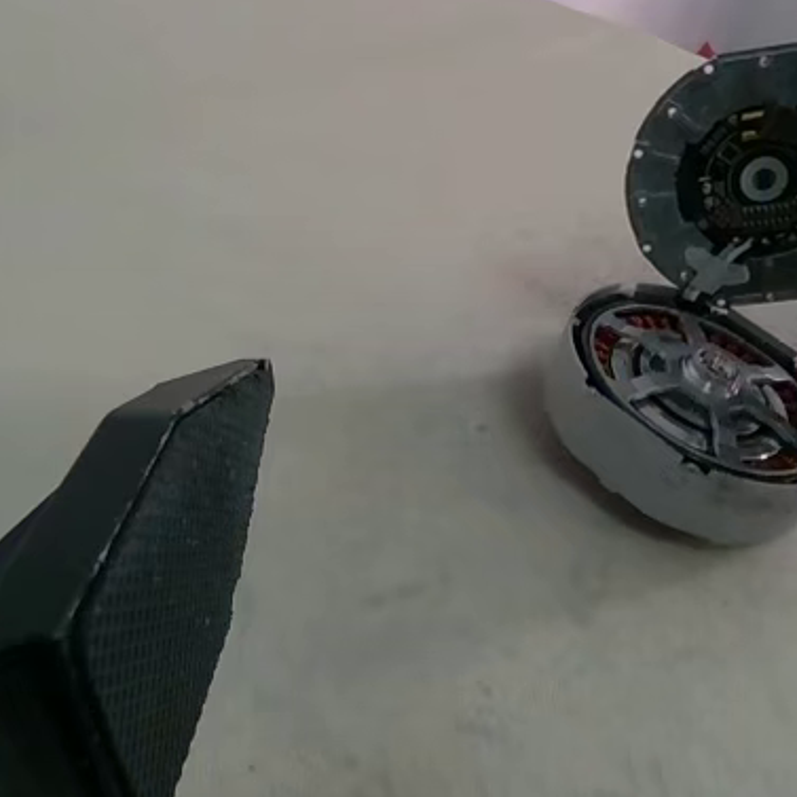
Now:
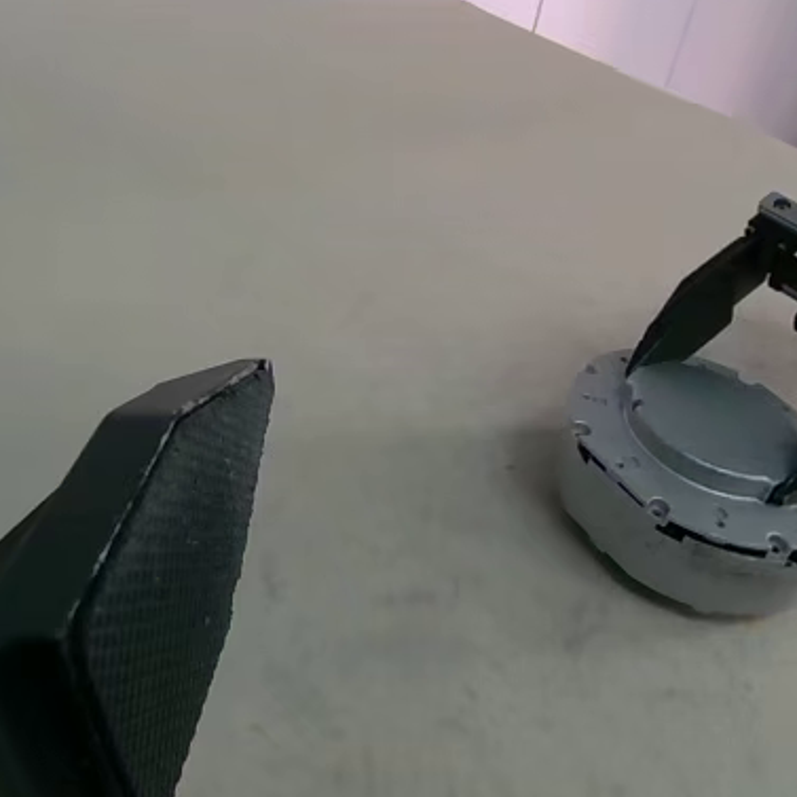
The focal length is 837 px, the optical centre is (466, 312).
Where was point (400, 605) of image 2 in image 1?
[394, 599]
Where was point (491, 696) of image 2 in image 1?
[508, 684]
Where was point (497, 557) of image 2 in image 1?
[487, 527]
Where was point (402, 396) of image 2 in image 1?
[354, 363]
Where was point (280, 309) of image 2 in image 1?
[202, 282]
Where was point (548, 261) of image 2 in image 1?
[480, 195]
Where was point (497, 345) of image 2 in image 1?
[445, 294]
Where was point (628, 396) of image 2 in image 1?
moved
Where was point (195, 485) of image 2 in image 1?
on the gripper
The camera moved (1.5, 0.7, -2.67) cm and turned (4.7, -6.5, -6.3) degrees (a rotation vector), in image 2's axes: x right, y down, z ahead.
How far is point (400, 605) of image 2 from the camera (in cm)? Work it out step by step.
Same point in image 1: (394, 599)
Lens distortion: small
With the camera's turn undone = (394, 599) rotated by (-4.7, 6.5, 6.3) degrees = (453, 671)
Shift in y = 671 − 605 = 66 px
Pixels from centre = 671 − 312 = 359 px
Depth = (focal length × move down − pixels from centre × move ahead) ÷ shift = (837 × 0.7 − 359 × (-2.67)) ÷ 66 = (585.9 − (-958.53)) ÷ 66 = 1544.43 ÷ 66 = 23.4 cm
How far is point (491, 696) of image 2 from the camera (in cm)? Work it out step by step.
Same point in image 1: (508, 684)
Lens distortion: small
With the camera's turn undone = (508, 684) rotated by (-4.7, 6.5, 6.3) degrees = (560, 781)
Shift in y = 781 − 696 = 85 px
Pixels from centre = 781 − 312 = 469 px
Depth = (focal length × move down − pixels from centre × move ahead) ÷ shift = (837 × 0.7 − 469 × (-2.67)) ÷ 85 = (585.9 − (-1252.23)) ÷ 85 = 1838.13 ÷ 85 = 21.6 cm
